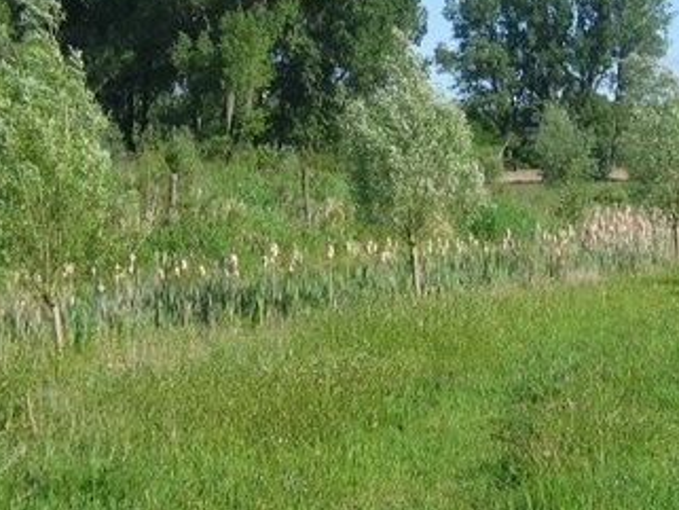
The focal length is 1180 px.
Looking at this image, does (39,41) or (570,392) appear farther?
(39,41)

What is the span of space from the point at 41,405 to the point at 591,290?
8.28 metres

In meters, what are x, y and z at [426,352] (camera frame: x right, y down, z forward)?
(0.88, 0.97, 11.89)

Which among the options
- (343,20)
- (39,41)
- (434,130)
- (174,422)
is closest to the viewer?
(174,422)

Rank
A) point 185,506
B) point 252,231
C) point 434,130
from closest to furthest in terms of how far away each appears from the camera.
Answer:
point 185,506, point 434,130, point 252,231

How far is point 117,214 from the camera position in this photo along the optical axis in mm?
15497

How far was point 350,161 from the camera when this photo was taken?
54.7ft

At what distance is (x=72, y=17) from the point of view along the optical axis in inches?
2024

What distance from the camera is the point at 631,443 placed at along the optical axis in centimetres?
835

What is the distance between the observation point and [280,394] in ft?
32.4

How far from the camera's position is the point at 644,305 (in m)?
14.8

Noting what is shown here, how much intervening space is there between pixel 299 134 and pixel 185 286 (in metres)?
35.5

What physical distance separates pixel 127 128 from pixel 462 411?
4309cm

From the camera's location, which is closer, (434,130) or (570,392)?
(570,392)

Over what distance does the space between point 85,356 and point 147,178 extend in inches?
655

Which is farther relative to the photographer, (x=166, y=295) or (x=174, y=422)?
(x=166, y=295)

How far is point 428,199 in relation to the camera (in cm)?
1600

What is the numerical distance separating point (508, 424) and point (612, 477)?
6.34 ft

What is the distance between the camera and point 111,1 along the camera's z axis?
166ft

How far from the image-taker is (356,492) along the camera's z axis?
7888 millimetres

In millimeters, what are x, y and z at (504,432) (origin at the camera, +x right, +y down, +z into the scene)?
(1281, 1373, 9176)

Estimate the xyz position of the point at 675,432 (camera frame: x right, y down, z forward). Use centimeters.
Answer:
(252, 134, 872)

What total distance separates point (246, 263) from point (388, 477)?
42.1 feet
